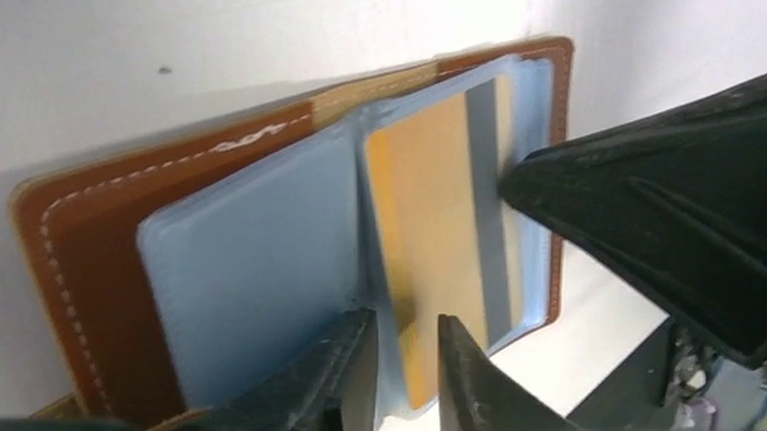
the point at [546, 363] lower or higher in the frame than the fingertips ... Lower
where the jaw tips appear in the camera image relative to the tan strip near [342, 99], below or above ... Below
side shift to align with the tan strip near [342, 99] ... Left 1.4 cm
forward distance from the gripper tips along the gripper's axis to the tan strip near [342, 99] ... 2.9 cm
